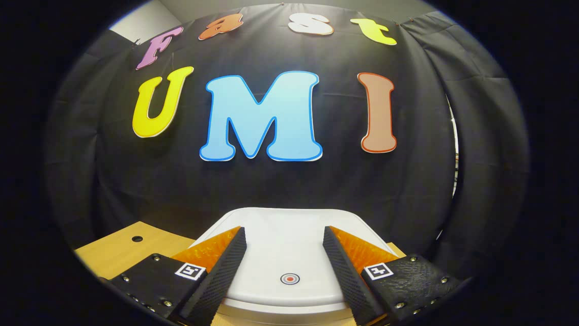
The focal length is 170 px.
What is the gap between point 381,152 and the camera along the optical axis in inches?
17.98

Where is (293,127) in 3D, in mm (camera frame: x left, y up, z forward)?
(-11, 106, 410)

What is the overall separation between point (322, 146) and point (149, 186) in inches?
25.48

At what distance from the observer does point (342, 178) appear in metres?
0.455

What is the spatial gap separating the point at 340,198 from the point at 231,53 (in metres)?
0.663

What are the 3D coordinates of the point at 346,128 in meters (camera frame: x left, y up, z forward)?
(-0.163, 0.112, 0.429)

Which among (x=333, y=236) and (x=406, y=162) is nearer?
(x=333, y=236)

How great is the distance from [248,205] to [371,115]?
1.586 feet

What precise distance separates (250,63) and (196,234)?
0.697m

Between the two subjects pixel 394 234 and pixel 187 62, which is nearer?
pixel 187 62

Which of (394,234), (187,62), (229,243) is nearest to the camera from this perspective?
(229,243)

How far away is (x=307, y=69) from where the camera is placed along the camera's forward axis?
1.353 ft

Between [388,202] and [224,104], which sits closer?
[224,104]

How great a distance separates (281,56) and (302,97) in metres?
0.196

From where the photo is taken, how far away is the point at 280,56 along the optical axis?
412mm

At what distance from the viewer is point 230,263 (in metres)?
0.093

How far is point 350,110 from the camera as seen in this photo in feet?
1.389

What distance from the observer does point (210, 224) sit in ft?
1.519

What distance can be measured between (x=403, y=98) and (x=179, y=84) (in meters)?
0.791

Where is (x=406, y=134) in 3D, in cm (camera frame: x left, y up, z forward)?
(-41.1, 11.3, 45.3)

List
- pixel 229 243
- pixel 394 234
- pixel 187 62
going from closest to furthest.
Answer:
pixel 229 243, pixel 187 62, pixel 394 234

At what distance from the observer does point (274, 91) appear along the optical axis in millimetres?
404

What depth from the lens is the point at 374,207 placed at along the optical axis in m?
0.481
